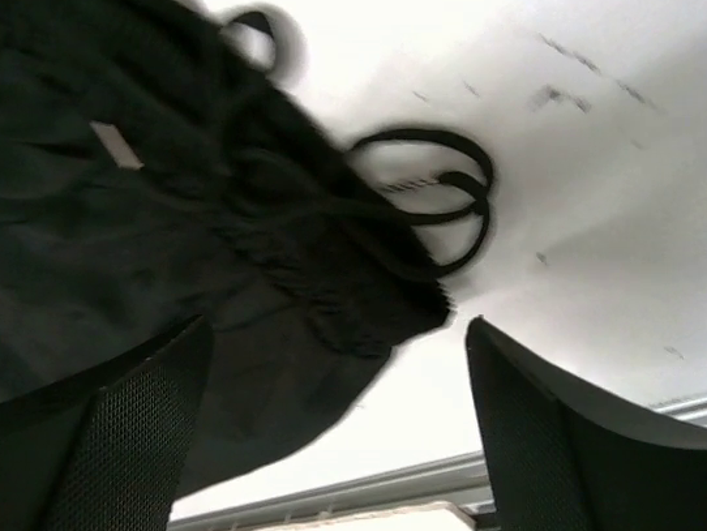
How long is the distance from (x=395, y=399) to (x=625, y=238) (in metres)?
0.14

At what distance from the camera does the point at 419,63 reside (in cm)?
14.1

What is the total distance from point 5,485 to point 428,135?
0.425 feet

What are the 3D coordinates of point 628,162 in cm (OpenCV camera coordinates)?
(7.6, -2.9, 14.0)

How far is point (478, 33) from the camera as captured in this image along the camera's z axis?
13.1 cm

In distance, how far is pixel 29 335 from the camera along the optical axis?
10.61 inches

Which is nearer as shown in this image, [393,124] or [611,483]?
[611,483]

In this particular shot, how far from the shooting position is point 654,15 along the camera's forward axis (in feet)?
0.38

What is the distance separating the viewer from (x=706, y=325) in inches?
6.54

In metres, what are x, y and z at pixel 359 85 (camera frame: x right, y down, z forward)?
(0.002, -0.053, 0.150)

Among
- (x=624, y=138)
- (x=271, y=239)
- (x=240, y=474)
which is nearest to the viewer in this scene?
(x=624, y=138)

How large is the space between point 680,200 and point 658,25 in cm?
5.0

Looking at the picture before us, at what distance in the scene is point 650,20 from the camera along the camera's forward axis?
0.12 meters

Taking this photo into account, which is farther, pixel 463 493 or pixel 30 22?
pixel 463 493

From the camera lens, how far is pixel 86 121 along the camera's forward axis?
168 mm

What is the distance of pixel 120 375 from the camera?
0.10m

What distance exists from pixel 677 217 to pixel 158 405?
14.8 cm

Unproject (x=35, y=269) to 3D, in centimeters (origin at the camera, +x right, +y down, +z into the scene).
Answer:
(-14.4, 0.2, 23.0)

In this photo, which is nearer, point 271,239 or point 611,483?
point 611,483

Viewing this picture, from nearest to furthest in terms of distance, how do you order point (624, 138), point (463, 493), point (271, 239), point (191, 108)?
point (624, 138)
point (191, 108)
point (271, 239)
point (463, 493)

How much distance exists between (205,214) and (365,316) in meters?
0.07

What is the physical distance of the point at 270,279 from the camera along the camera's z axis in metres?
0.20

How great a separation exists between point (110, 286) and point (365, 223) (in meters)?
0.12
